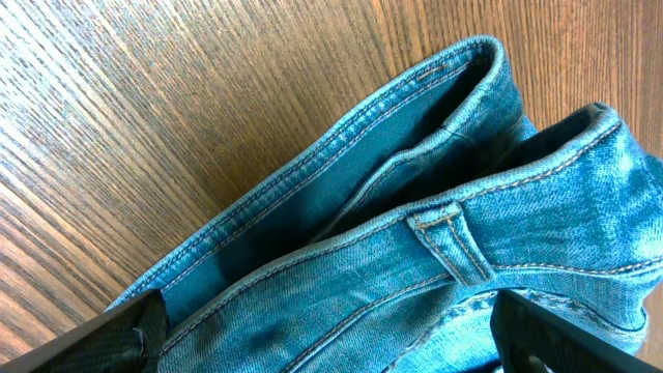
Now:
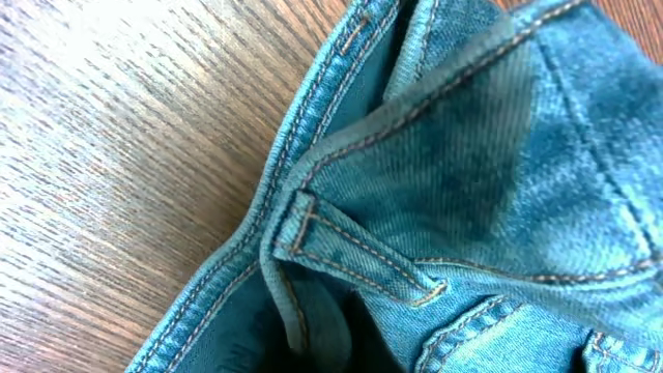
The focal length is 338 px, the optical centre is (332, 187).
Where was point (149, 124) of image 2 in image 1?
[288, 117]
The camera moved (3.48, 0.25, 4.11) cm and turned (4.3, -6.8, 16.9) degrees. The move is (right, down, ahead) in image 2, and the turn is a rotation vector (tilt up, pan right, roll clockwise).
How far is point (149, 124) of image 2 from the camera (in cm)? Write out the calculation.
Same point in image 1: (288, 117)
Lens distortion: small
Without the rotation = (288, 117) rotated by (-4.3, 6.8, -16.9) degrees = (314, 153)
Parallax in x = 314 - 149 = 165 px
Pixels from centre = 314 - 332 = -18 px
Depth = (focal length × move right - pixels from centre × move ahead) / parallax = (338 × 3.48 - (-18) × 4.11) / 165 = (1176.24 - (-73.98)) / 165 = 1250.22 / 165 = 7.6 cm
